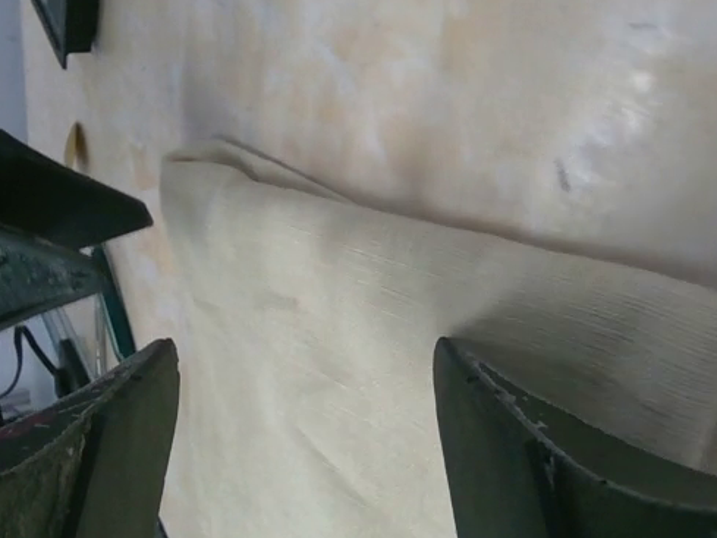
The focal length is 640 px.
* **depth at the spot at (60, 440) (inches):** 3.3
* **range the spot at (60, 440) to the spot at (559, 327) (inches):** 4.0
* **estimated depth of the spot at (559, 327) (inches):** 5.6
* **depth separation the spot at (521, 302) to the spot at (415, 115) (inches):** 1.0
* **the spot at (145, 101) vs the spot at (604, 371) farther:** spot at (145, 101)
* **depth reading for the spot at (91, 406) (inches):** 3.8
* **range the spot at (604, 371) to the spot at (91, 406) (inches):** 3.9
